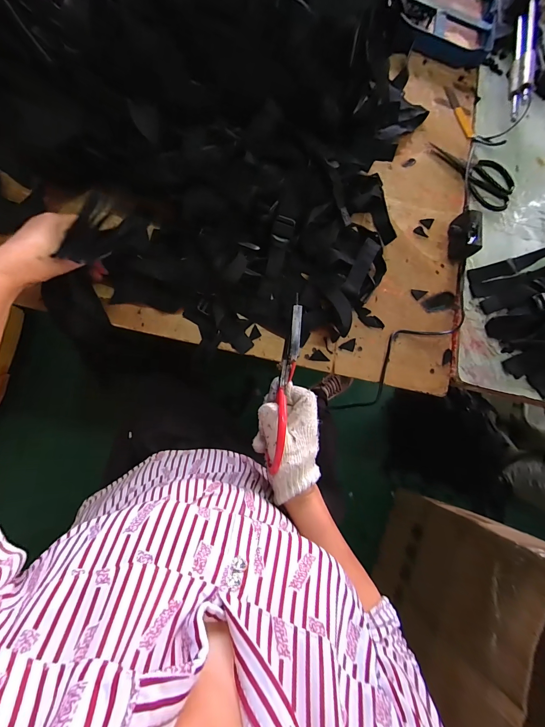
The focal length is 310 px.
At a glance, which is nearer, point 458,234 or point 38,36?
point 38,36

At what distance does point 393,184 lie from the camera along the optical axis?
1.778 ft

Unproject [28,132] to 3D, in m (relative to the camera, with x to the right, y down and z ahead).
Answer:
(-0.307, -0.292, 0.390)

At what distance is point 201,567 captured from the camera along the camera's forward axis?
23.6 cm

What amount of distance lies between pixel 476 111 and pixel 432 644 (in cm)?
120.7

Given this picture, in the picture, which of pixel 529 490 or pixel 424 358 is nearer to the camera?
pixel 424 358

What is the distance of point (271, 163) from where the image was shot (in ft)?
1.36

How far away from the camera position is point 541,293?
1.640ft

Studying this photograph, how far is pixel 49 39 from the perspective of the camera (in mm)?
325

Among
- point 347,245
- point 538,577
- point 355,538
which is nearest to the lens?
point 347,245

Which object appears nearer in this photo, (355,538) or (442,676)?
(442,676)

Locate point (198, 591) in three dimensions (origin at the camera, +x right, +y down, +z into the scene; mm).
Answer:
(-51, 159, 223)

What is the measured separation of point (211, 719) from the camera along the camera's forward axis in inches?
6.68

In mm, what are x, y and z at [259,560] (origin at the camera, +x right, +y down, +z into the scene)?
(-10, 160, 260)

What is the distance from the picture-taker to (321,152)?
0.42 metres

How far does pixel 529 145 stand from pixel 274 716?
0.89 meters

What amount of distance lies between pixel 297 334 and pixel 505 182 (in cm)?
51.4

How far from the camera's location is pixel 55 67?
0.34 m

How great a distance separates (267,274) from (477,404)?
964 millimetres

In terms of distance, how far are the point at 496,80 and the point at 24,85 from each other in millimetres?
793

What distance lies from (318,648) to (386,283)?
1.540ft

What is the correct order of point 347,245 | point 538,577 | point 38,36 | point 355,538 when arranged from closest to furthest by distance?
point 38,36 → point 347,245 → point 538,577 → point 355,538

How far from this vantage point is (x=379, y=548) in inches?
41.85
